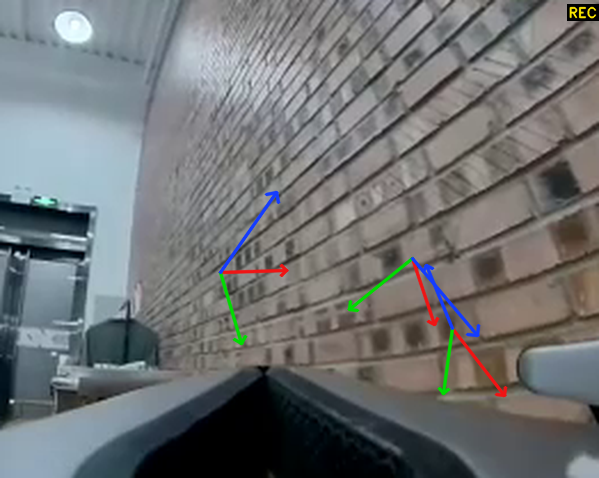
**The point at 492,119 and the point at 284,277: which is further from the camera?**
the point at 284,277

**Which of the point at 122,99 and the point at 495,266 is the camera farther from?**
the point at 122,99

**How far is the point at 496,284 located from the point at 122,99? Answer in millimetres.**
approximately 5896 millimeters

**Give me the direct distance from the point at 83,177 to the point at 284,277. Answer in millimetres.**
approximately 4587 millimeters

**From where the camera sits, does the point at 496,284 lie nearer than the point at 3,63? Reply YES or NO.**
YES

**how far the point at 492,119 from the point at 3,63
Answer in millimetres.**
approximately 6409 millimeters

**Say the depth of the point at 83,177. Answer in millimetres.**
approximately 4211 millimeters

